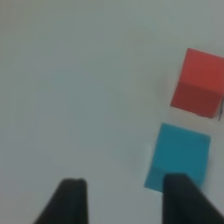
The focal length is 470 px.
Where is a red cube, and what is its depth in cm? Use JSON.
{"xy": [201, 81], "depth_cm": 40.9}
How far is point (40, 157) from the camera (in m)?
0.39
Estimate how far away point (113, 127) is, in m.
0.41
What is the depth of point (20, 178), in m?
0.38
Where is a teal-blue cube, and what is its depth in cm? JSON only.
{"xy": [178, 157], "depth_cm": 36.2}
